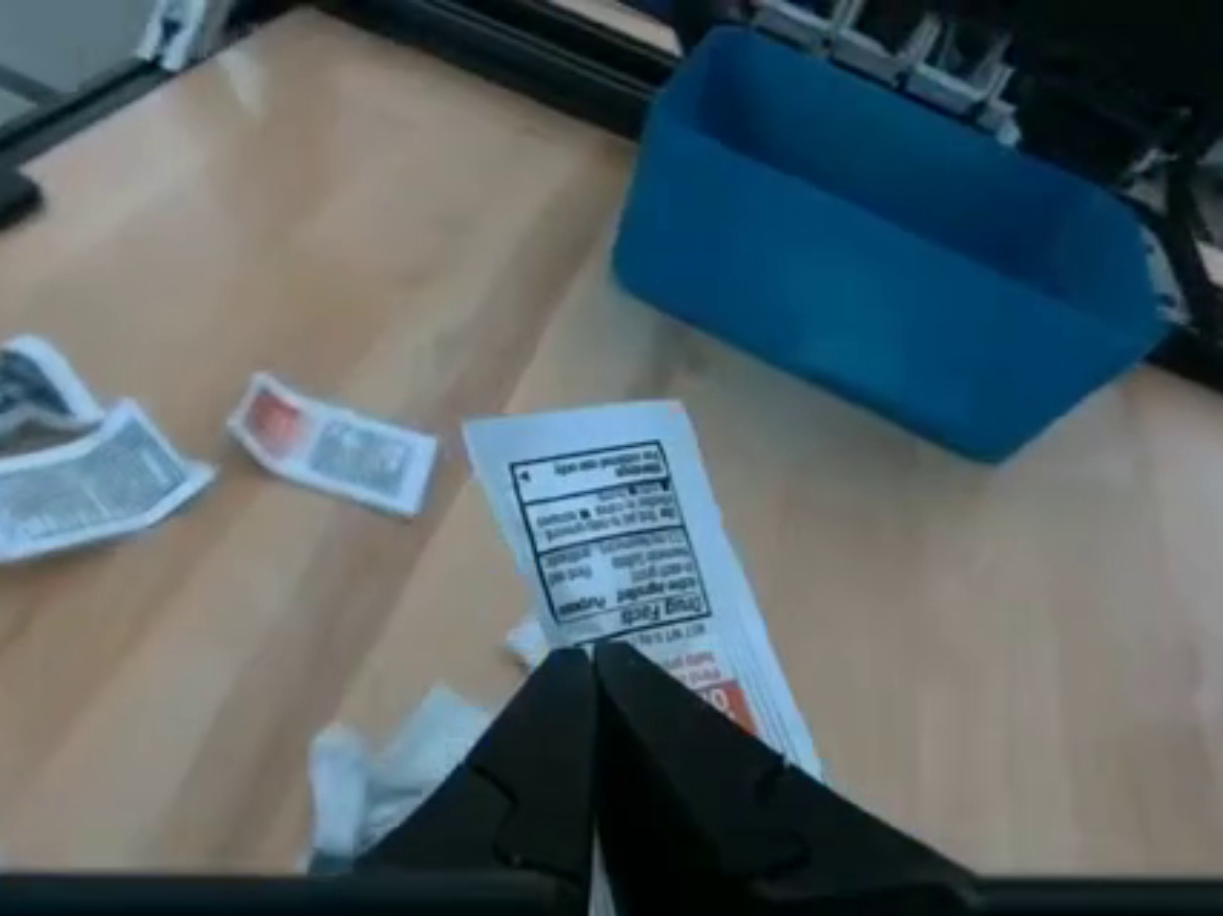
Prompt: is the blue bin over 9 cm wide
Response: yes

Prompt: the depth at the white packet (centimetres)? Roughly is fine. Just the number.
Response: 12

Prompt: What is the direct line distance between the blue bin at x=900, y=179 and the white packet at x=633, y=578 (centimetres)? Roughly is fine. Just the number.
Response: 35

